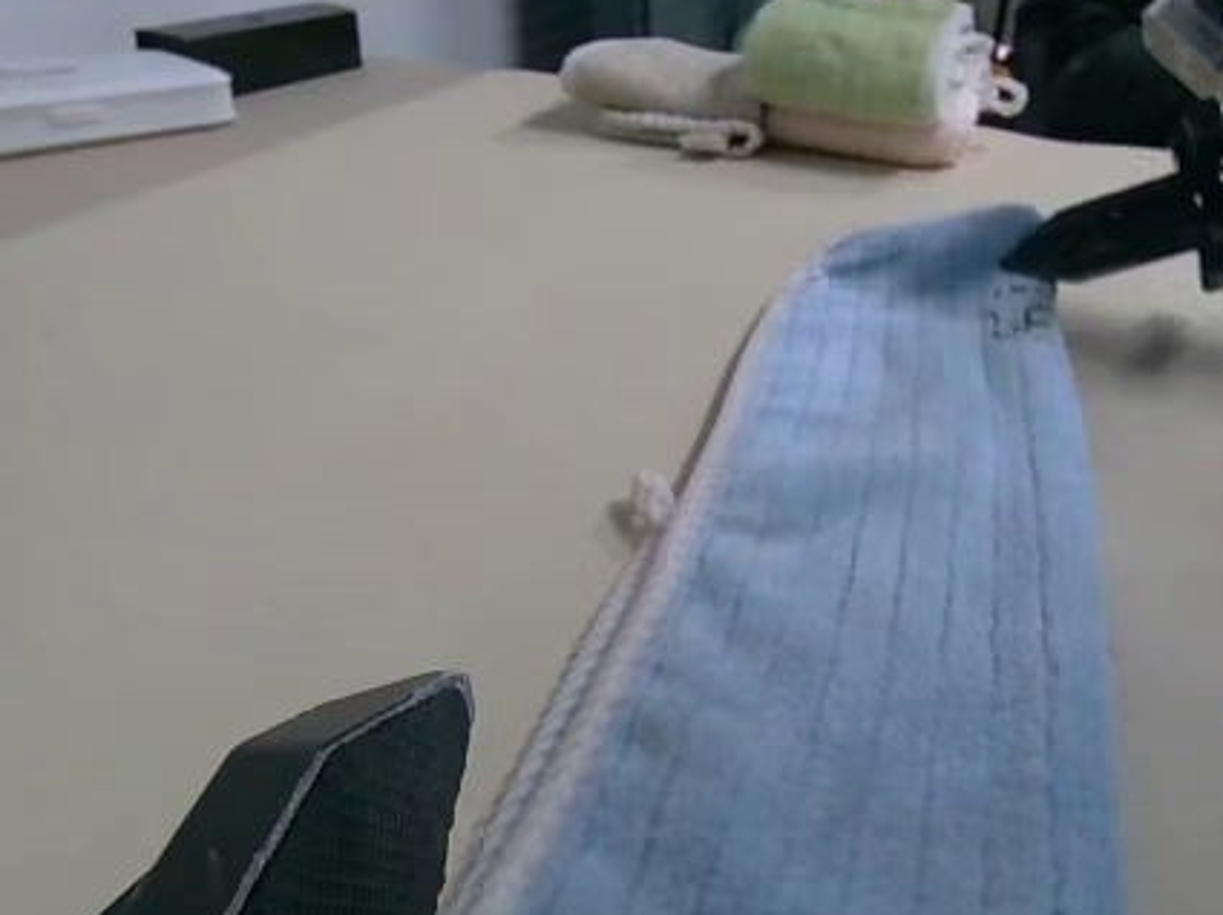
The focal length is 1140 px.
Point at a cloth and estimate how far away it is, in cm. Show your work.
Location: (827, 47)
Edges: (743, 38), (980, 71)
Apparent size = √((980 - 743)² + (71 - 38)²) = 239 px
True size ≈ 14.9 cm
Distance = focal length × true size / apparent size = 1140 × 14.9 / 239 = 71.1 cm
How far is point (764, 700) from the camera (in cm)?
24.1
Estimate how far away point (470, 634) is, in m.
0.27
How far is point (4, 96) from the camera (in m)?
0.59
